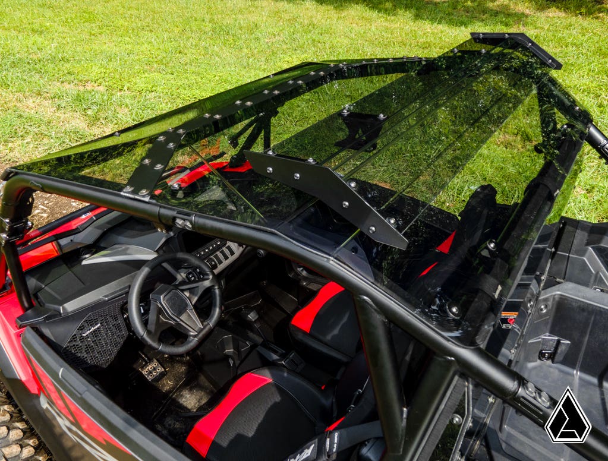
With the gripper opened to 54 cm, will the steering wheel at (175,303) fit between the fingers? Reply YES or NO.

YES.

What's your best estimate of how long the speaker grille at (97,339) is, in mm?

I'd guess 284 mm.

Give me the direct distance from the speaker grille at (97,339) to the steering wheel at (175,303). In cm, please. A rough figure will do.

Just about 31 cm.

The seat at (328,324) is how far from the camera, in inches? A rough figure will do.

Close to 99 in.

